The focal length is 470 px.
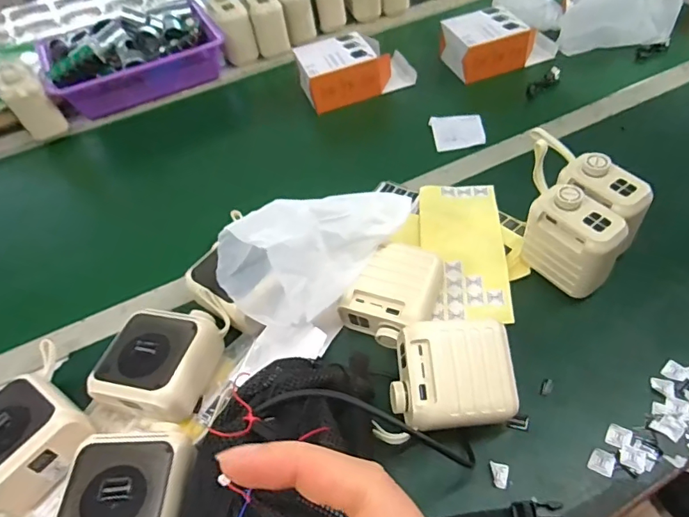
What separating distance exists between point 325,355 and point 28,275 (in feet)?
1.967

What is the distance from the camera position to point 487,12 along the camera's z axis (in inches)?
30.93

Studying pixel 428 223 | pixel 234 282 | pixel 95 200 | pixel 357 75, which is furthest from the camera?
pixel 95 200

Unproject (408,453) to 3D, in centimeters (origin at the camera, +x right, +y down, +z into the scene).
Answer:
(5.8, 17.4, 41.2)

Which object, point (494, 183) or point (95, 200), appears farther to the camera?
point (95, 200)

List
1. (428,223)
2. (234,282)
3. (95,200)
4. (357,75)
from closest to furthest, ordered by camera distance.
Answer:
(234,282) → (428,223) → (357,75) → (95,200)

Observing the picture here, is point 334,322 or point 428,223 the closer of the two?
point 334,322

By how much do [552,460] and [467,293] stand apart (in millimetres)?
183

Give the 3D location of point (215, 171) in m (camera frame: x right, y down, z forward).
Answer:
(-0.246, -0.167, 0.968)

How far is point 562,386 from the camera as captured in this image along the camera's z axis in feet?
1.382

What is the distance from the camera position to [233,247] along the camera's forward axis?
0.452m

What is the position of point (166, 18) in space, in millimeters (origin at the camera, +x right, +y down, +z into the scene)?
(-292, -399, 856)

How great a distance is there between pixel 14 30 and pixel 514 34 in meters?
0.996

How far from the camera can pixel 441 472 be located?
15.62 inches

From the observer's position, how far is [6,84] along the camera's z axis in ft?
2.437

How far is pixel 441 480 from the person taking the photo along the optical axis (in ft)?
1.293

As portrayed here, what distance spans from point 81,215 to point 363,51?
551 mm

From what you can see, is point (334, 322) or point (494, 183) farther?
point (494, 183)

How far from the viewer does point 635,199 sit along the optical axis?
1.445ft

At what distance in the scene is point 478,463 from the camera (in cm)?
38.7

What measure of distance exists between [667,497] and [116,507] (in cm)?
113.2

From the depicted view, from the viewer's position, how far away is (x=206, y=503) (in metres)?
0.378

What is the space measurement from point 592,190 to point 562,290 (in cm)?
10.6
